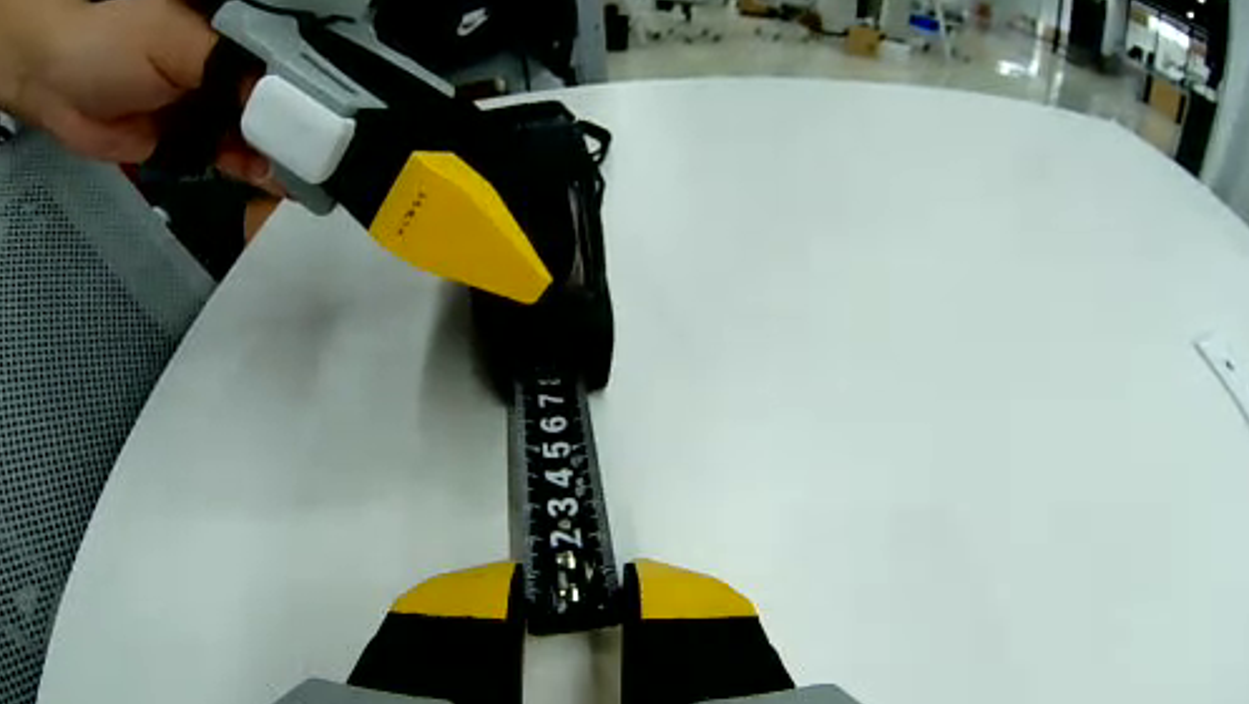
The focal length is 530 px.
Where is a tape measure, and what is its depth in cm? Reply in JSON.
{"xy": [571, 569], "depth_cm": 10.9}
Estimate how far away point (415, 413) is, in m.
0.194
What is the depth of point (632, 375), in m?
0.201
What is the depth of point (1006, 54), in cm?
328.7
